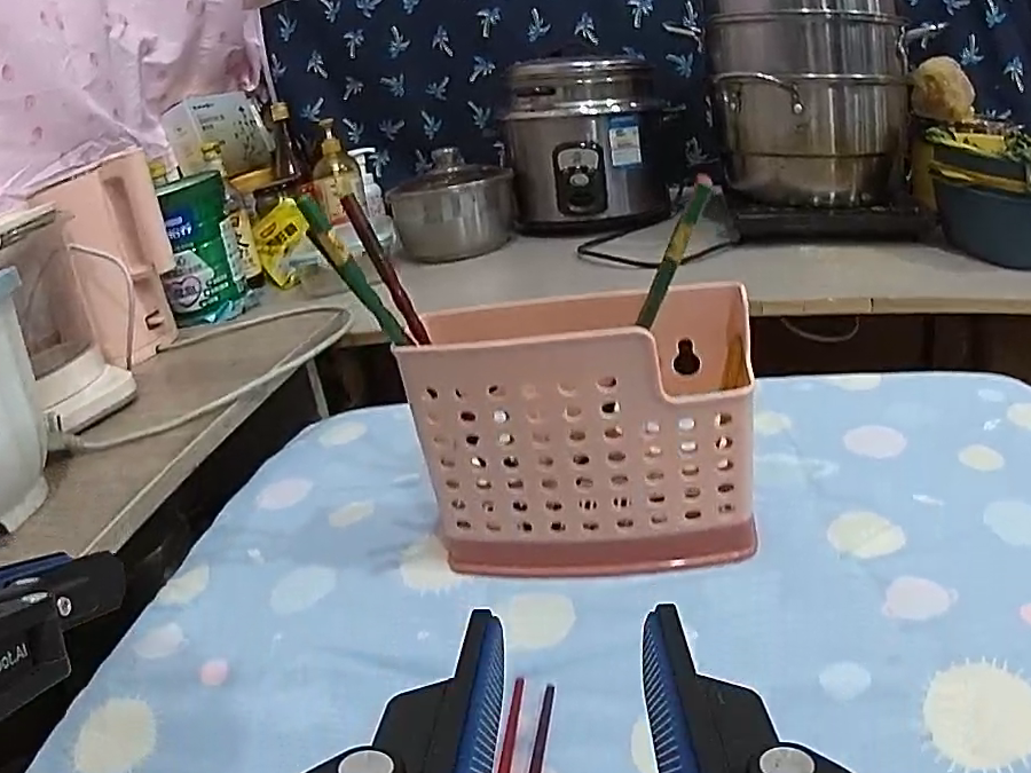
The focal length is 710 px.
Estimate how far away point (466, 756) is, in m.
0.09
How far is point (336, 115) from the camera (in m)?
1.23
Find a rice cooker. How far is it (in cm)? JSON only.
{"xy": [585, 159], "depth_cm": 92.6}
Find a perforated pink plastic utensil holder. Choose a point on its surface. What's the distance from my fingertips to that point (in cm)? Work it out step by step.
Where the fingertips would meet: pixel (577, 653), depth ≈ 12.9 cm
Perforated pink plastic utensil holder: pixel (585, 451), depth ≈ 37.3 cm
Ahead = object depth - fingertip depth = 37.3 - 12.9 = 24.4 cm
Right of the fingertips ≈ 0.6 cm
Down from the fingertips ≈ -4.0 cm
Distance = √(ahead² + right² + down²) = √(24.4² + 0.6² + (-4.0)²) = 24.7 cm
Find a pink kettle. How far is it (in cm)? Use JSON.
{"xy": [104, 274], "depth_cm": 64.7}
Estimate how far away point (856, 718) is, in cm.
28.8
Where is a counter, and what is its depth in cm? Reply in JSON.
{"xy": [855, 279], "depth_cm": 72.3}
